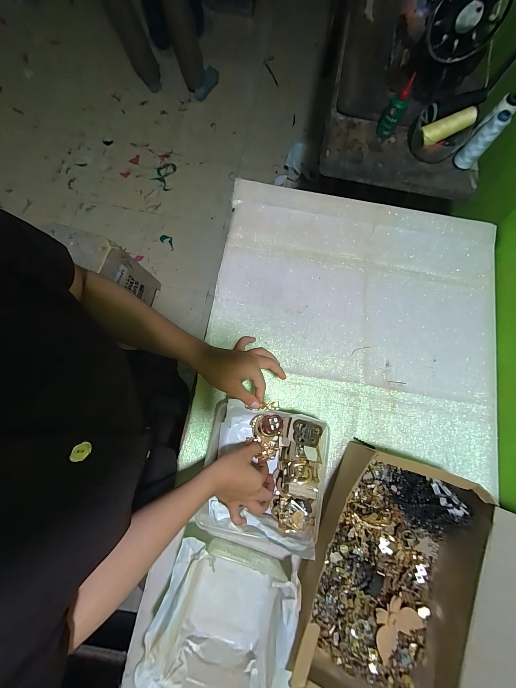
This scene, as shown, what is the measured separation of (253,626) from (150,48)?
2.493 m

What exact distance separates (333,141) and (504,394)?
0.673 meters

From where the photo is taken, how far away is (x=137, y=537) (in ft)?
0.961

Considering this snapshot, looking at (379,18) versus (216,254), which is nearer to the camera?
(379,18)

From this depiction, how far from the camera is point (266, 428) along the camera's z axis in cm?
44.4

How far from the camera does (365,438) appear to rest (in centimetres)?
48.8

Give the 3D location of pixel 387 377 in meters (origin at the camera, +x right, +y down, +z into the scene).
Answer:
(0.259, 0.068, 0.512)

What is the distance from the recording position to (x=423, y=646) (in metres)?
0.390

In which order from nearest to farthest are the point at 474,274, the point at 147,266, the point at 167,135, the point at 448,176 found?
the point at 474,274 → the point at 448,176 → the point at 147,266 → the point at 167,135

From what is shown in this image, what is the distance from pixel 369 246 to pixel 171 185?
1334 millimetres

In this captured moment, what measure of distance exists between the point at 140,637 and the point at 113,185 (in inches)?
70.29

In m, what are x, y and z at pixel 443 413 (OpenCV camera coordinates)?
(0.363, 0.135, 0.499)

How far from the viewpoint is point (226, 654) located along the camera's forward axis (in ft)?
1.316

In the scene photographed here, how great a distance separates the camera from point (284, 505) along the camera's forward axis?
43.1cm

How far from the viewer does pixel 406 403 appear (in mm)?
504

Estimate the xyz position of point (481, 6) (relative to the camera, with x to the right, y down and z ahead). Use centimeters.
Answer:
(39.4, -59.4, 44.9)

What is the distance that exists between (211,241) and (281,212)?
0.892 meters

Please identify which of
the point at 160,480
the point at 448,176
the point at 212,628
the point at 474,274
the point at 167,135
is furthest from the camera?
the point at 167,135

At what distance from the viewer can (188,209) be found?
1440mm

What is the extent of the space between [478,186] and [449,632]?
87.1cm

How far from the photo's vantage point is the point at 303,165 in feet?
4.332

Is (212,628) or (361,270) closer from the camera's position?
(212,628)

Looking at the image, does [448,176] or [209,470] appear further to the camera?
[448,176]
